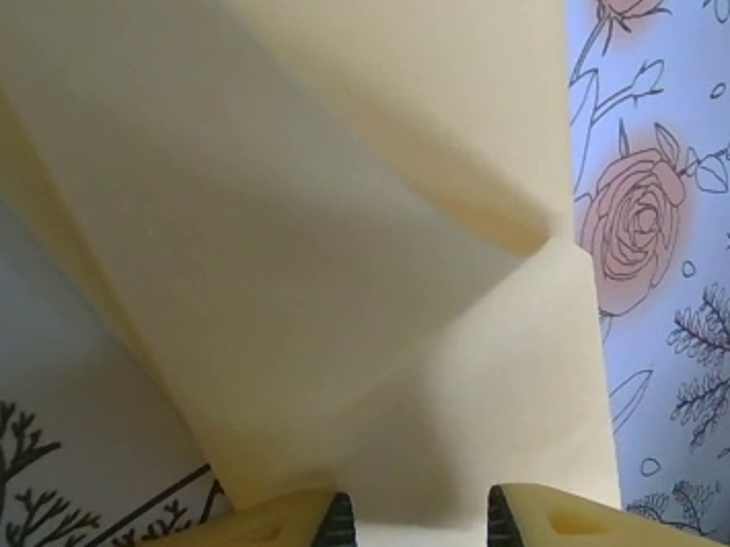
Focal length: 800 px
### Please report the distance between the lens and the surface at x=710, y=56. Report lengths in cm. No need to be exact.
Somewhere near 12 centimeters.

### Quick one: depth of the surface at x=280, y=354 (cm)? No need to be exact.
Looks like 8 centimeters.

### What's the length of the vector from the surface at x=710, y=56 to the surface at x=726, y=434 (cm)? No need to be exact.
Just about 8 centimeters.

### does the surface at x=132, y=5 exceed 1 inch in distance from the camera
Yes.

